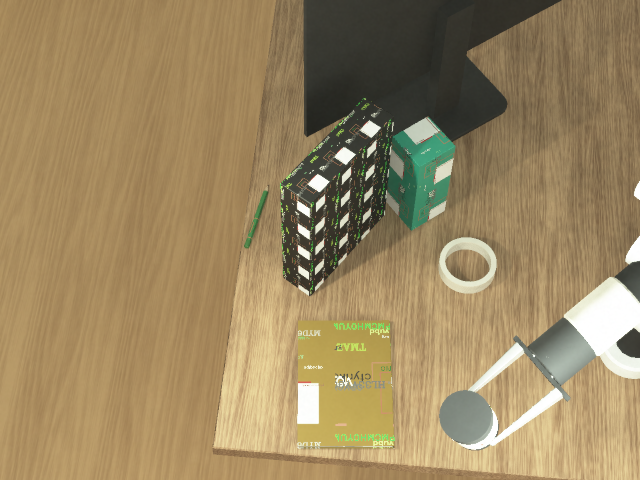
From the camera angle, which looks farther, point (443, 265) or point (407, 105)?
point (407, 105)

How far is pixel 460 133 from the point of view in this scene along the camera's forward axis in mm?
2247

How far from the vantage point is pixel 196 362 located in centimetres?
291.8

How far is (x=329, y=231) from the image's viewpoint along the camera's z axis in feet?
6.502

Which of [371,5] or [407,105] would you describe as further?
[407,105]

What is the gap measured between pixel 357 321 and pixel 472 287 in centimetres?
19.7

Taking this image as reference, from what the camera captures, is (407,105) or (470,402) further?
(407,105)

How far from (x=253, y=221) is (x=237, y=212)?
986 millimetres

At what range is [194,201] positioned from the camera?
314.6cm

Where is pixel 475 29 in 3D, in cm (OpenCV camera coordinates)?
(26.5, -35.9, 216.7)

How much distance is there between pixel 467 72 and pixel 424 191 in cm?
35.2

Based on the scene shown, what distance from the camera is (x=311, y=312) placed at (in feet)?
6.791

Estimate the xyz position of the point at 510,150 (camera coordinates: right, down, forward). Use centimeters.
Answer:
(33.5, -15.8, 224.1)

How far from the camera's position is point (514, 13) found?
220.5 centimetres

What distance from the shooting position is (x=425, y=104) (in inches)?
89.73

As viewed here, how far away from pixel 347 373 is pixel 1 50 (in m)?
1.798

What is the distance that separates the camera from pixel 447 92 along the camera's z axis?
7.280ft
